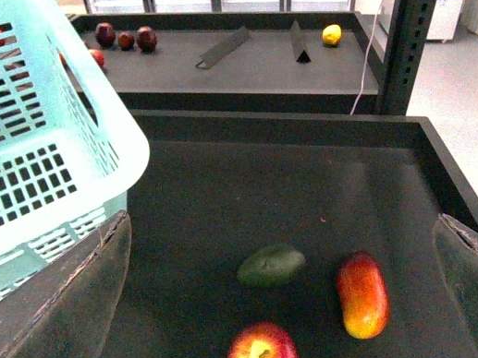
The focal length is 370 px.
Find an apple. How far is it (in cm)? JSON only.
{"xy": [263, 341], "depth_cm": 40.2}
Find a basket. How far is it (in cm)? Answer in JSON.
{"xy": [46, 169], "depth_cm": 45.9}
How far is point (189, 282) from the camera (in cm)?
52.8
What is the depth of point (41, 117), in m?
0.46
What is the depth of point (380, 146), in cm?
80.2
